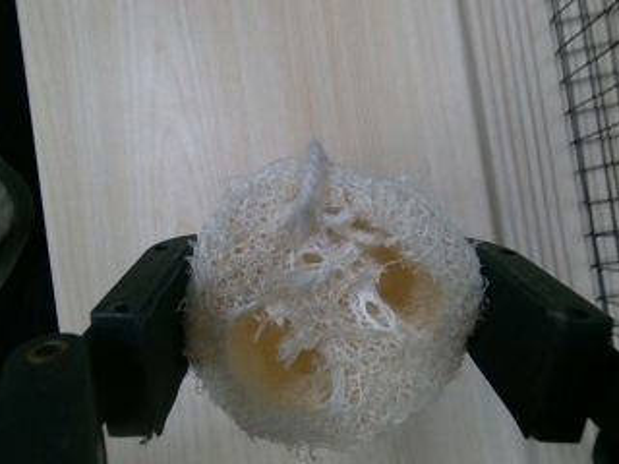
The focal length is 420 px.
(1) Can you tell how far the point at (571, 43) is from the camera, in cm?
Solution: 18.8 centimetres
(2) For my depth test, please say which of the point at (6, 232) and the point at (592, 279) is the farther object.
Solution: The point at (6, 232)
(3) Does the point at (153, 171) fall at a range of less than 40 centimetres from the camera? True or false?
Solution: True
